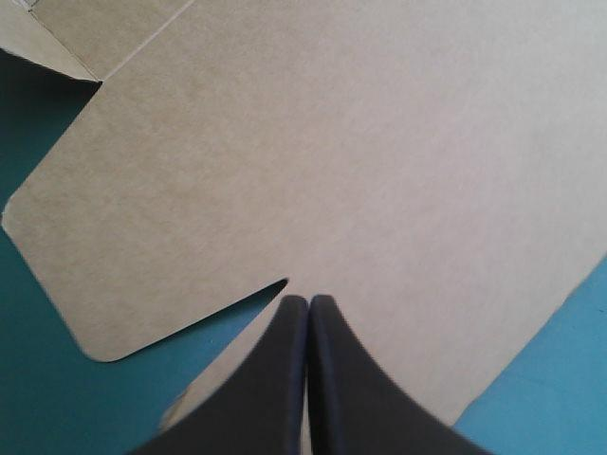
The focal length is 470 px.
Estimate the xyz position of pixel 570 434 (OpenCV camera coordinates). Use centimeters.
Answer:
(12.4, 10.6, 21.8)

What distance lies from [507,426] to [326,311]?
0.163m

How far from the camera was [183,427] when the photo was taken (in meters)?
0.065

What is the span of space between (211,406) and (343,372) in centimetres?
2.4

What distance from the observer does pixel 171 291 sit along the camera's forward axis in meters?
0.237

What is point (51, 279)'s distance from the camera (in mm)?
240

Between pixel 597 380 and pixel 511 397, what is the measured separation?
0.043m

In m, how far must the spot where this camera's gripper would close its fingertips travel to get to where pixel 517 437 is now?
0.155

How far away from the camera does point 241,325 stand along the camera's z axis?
9.40 inches

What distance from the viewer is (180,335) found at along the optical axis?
0.235 meters

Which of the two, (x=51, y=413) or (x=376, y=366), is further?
(x=51, y=413)

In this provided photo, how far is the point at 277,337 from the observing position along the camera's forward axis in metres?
0.094

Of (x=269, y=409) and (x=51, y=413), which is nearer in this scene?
(x=269, y=409)

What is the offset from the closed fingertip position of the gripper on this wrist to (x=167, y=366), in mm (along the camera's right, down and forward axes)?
(-67, 46, 108)

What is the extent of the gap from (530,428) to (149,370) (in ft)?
0.596

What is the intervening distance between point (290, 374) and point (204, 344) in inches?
6.53

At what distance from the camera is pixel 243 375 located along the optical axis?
0.266 ft

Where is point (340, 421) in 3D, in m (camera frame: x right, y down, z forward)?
(0.005, 0.031, 0.067)

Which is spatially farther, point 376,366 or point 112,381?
point 112,381

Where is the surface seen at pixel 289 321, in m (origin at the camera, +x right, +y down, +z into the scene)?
(-0.003, 0.025, 0.101)

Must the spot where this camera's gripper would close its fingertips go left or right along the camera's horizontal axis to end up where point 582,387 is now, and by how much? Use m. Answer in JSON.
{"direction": "right", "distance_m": 0.134}

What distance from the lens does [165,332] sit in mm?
230

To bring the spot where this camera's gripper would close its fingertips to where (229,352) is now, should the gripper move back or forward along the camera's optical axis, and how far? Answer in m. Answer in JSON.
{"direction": "forward", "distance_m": 0.107}

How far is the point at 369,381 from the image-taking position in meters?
0.080

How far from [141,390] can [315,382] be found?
0.530 ft
